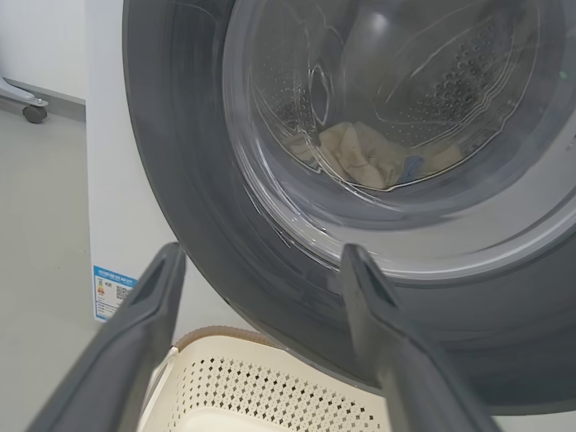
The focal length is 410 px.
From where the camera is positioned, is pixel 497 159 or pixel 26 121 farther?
pixel 26 121

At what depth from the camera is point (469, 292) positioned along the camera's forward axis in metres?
0.426

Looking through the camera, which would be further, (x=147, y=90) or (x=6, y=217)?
(x=6, y=217)

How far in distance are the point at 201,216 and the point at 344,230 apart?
159mm

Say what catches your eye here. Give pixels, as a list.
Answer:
- clothes [361, 152]

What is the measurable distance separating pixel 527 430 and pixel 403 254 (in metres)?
0.455

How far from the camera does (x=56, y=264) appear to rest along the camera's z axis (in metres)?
0.733

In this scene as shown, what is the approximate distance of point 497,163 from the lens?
0.398 meters

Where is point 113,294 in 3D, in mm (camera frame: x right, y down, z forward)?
(-254, 116, 578)

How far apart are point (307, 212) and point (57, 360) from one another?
0.448 meters

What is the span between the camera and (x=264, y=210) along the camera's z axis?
43.9cm

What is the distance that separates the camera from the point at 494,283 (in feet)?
1.369

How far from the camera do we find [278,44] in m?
0.374

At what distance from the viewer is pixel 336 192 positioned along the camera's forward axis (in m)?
0.456

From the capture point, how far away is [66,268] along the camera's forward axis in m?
0.731

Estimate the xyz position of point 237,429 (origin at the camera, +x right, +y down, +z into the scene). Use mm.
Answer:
(-69, 292, 558)

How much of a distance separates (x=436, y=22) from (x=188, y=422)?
55.7cm
